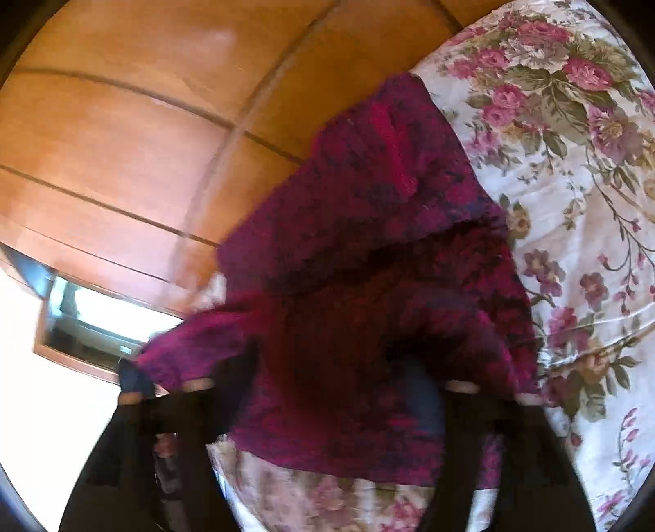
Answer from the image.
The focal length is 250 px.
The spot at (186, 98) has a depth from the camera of 29.2 centimetres.
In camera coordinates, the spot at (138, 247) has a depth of 64.9 centimetres.
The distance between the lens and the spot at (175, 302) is 103.8 centimetres.
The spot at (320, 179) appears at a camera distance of 21.8 centimetres.
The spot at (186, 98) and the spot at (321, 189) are 32.7 centimetres apart.
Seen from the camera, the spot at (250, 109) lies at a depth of 33.8 centimetres.
